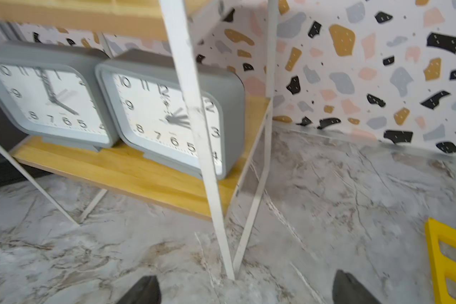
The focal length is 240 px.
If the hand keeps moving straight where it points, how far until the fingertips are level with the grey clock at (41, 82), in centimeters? roughly 20.2 cm
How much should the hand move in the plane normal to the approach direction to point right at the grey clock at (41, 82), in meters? left: 0.229 m; up: 0.032 m
